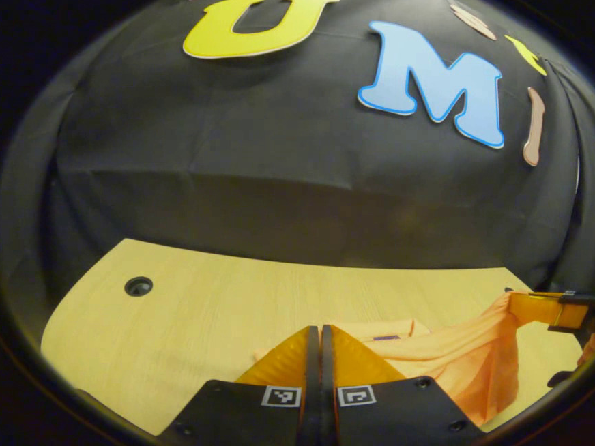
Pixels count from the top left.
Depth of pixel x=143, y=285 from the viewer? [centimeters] 30.5
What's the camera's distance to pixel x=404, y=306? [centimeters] 33.5
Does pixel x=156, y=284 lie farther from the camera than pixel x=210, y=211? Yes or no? no
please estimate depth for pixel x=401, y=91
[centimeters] 31.1
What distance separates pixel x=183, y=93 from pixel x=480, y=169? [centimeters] 65.9
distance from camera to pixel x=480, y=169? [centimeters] 34.8
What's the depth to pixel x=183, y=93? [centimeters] 31.9
